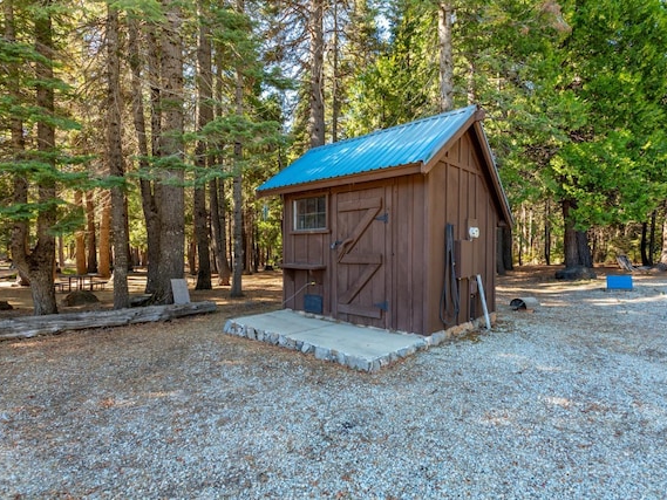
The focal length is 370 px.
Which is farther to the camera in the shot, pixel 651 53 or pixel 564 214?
pixel 564 214

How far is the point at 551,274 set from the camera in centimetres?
1549

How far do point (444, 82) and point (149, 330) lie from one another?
8.68 m

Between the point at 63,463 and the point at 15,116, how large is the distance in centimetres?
570

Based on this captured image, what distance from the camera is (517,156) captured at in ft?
38.5

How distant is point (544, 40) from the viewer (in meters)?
10.8

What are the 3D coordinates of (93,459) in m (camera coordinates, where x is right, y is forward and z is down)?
(-1.76, 2.73, 1.54)

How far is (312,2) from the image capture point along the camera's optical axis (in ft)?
35.6

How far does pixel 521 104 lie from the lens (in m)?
9.40

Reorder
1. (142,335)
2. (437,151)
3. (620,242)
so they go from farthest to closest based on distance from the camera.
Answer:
(620,242) → (142,335) → (437,151)

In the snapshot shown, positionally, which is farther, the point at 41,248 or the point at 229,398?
the point at 41,248

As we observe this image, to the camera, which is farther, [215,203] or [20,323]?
[215,203]

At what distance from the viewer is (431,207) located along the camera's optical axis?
538 cm

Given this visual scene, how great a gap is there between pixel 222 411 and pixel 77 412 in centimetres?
134

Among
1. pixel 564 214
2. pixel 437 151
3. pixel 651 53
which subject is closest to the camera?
pixel 437 151

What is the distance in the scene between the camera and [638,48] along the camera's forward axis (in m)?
11.2

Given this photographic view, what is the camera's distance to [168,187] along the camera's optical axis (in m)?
8.53

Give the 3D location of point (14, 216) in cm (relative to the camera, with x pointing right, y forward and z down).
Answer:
(-489, 575, -52)

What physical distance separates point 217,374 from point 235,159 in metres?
5.58

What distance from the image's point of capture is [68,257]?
40.9 m

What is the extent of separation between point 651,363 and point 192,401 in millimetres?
5588

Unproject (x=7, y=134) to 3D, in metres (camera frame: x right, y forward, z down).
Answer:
(-6.09, 7.00, -2.17)

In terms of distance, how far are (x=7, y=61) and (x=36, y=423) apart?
5589 millimetres
